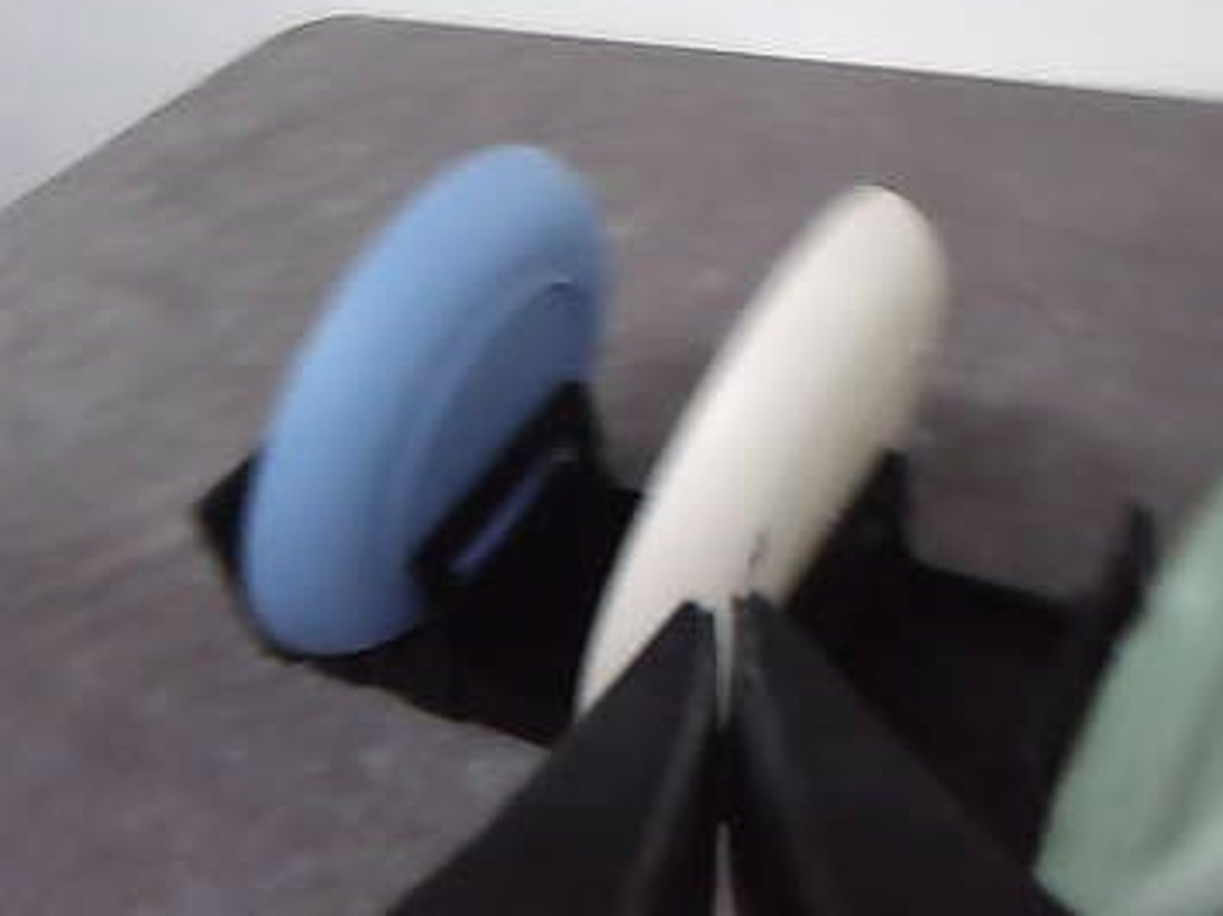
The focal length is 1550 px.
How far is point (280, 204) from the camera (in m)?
0.933
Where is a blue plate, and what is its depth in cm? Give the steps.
Location: (463, 315)
Edge pixels: (258, 626), (571, 172)
Size in the image = √((571 − 258)² + (626 − 172)²) = 551 px
Actual size ≈ 18.6 cm
Distance from the camera = focal length × actual size ÷ size in the image = 1550 × 18.6 ÷ 551 = 52.3 cm
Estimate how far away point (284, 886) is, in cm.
52.6
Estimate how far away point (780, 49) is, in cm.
96.0
